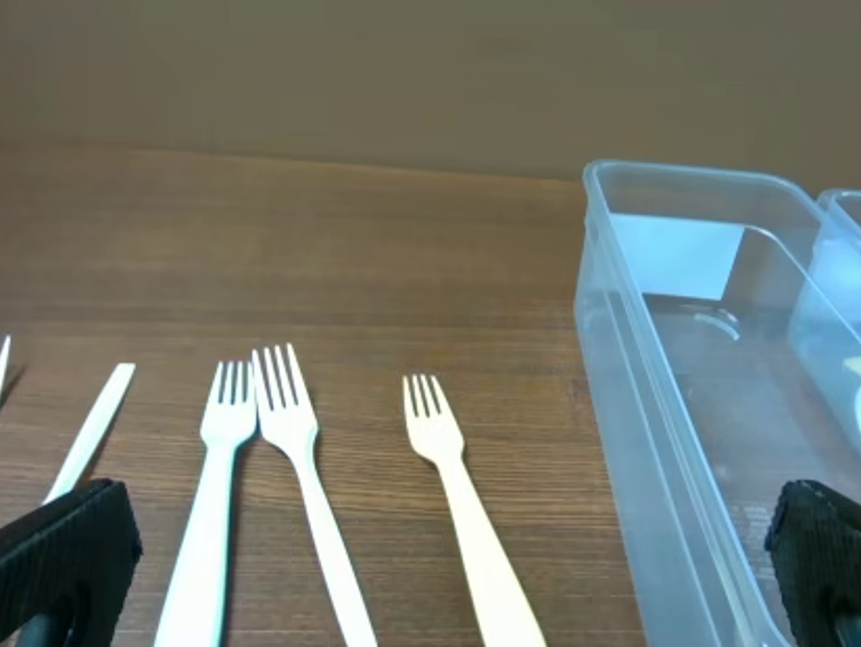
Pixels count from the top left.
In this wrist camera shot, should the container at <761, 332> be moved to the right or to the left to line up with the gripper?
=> left
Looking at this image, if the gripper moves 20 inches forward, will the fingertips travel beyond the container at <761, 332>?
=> yes
